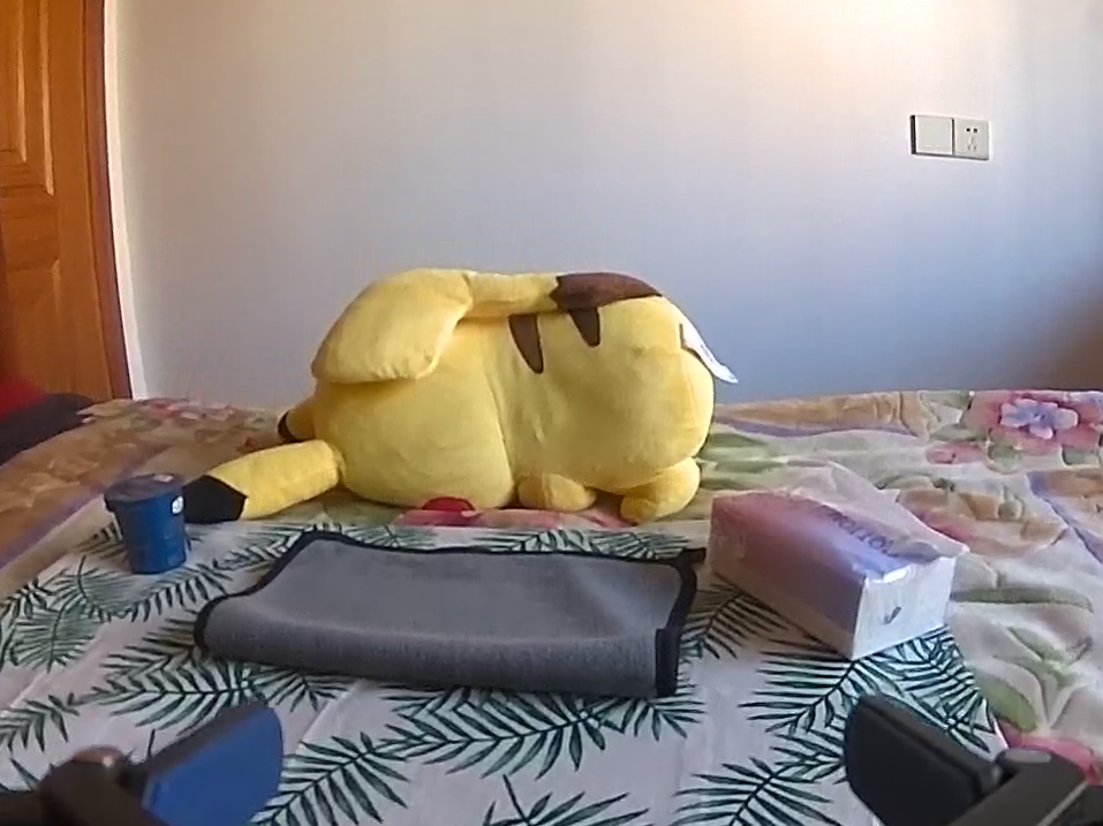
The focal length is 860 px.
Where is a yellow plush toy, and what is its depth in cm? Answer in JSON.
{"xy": [548, 391], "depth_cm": 73.5}
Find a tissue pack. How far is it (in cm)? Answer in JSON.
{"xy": [829, 552], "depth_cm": 47.3}
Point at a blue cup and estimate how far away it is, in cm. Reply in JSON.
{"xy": [150, 505], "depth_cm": 57.6}
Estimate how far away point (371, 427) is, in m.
0.728
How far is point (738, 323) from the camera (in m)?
1.652
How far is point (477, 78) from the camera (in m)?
1.561
